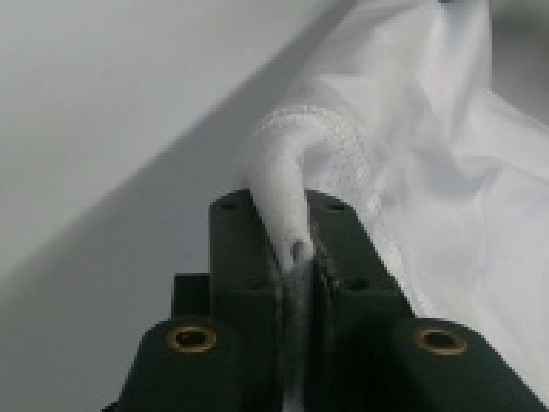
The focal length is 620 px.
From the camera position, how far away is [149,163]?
0.191 meters

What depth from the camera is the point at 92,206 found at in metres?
0.176

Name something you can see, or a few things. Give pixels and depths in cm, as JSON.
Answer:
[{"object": "garment", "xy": [473, 188], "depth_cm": 22.2}]

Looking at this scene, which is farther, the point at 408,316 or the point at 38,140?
the point at 38,140

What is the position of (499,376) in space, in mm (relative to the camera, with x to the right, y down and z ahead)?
(24, 18, 69)

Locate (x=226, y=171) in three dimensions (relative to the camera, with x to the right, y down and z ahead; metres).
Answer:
(-0.016, -0.011, 0.200)

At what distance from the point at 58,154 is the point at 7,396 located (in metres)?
0.073

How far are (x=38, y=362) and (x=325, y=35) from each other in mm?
175

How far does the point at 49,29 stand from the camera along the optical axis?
20.7cm

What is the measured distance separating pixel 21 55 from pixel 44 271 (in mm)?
80

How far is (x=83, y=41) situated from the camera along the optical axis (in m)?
0.210

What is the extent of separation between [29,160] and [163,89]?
55 millimetres

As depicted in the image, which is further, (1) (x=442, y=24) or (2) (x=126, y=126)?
(1) (x=442, y=24)

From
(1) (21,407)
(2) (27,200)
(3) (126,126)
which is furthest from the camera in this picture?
(3) (126,126)

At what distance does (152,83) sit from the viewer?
0.210 metres

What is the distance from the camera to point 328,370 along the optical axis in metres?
0.081

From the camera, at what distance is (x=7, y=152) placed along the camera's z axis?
0.176 meters

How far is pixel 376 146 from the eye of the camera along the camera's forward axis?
0.180 meters
